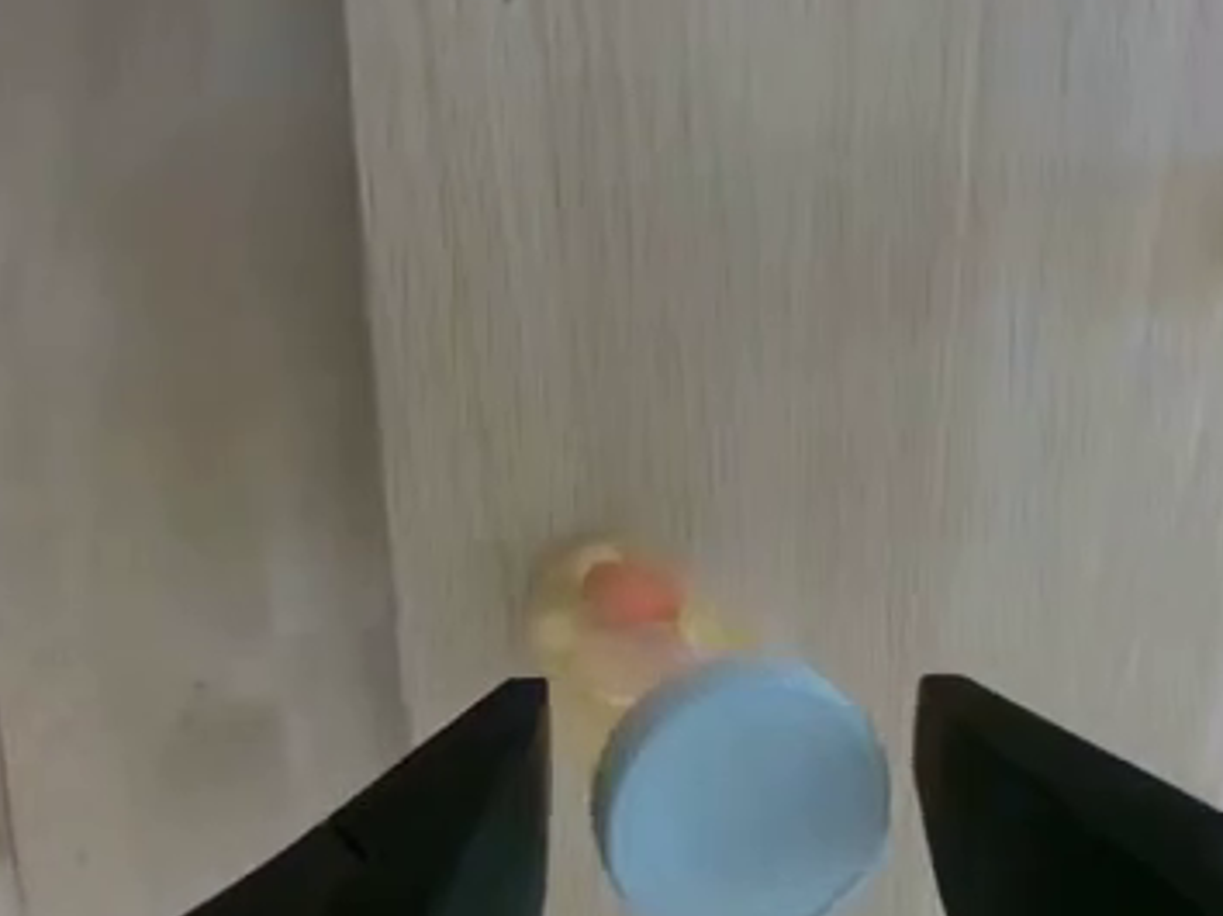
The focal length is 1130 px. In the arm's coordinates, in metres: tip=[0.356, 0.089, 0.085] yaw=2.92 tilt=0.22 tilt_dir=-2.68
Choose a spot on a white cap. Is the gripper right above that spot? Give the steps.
White cap: at (741, 807)
Going straight down, the gripper lands at: (761, 735)
Gap right in the image ~ -0.005 m
Gap up in the image ~ -0.001 m
Image right, in the arm's axes = (cos(yaw), sin(yaw)) = (cos(2.92), sin(2.92)) = (-0.976, 0.220)
Image up, in the arm's axes = (-sin(yaw), cos(yaw)) = (-0.220, -0.976)
Move = gap right * image right + gap up * image up = -0.005 * (-0.976, 0.220) + (-0.001) * (-0.220, -0.976) = (0.005, 0.000) m
Goal = tip + move = (0.356, 0.089) + (0.005, 0.000) = (0.361, 0.089) m
Length of the move = sqrt(0.005**2 + 0.000**2) = 0.005 m
Lined up (within 0.02 m)? 0.005 < 0.02, so yes
